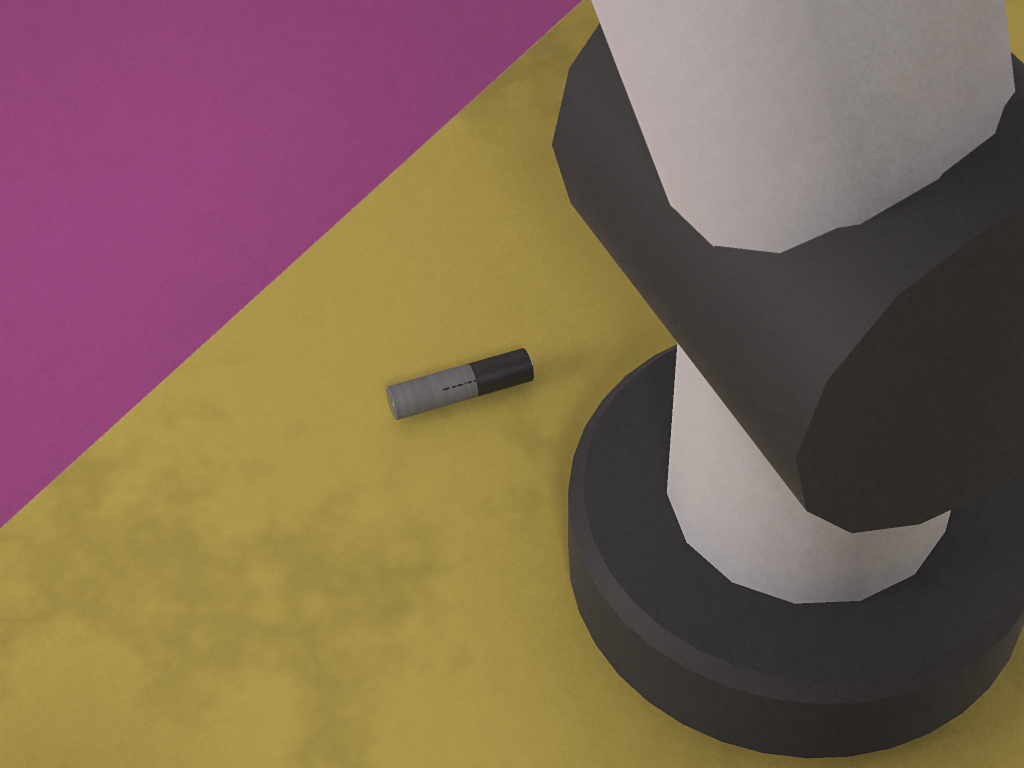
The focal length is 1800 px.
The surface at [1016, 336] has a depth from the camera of 0.37 m.
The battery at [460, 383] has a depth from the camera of 0.54 m.
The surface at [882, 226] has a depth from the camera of 0.34 m.
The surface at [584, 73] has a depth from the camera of 0.40 m.
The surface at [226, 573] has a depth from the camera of 0.51 m.
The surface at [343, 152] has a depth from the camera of 1.75 m.
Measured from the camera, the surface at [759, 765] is 0.46 m away.
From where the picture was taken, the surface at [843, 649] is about 0.45 m away.
